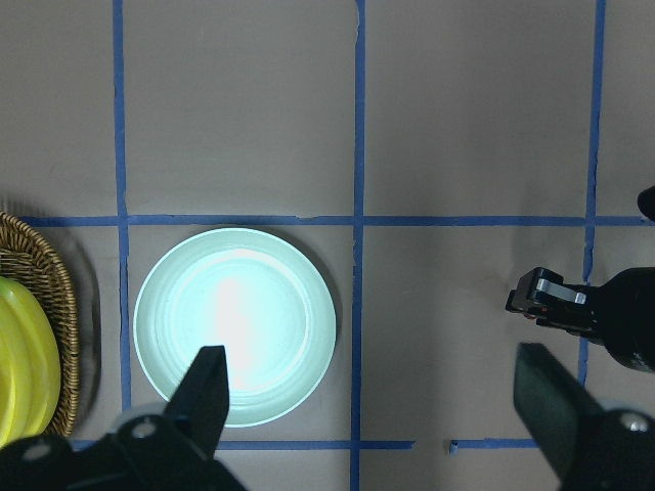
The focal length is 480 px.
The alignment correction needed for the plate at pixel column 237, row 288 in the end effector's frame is 11.7 cm to the left and 7.3 cm down.
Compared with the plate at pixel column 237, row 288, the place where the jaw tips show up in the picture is lower.
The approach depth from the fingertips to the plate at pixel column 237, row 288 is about 31.3 cm.
